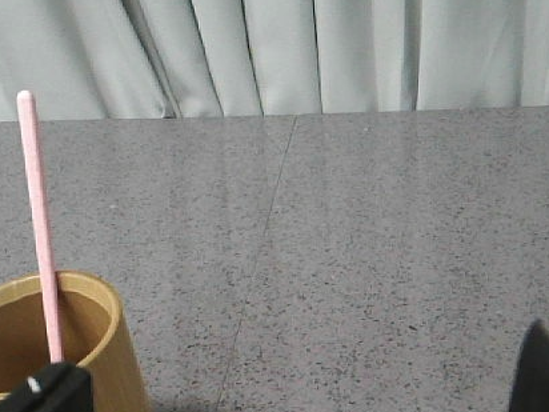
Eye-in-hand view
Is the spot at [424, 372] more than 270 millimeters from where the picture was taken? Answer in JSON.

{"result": true}

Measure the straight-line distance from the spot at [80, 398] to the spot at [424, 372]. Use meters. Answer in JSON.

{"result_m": 0.345}

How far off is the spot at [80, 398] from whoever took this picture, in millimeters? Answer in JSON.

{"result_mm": 108}

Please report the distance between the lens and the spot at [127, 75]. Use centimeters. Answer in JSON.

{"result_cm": 78.0}

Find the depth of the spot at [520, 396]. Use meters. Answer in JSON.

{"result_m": 0.108}

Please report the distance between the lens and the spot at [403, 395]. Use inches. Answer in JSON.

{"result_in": 15.9}

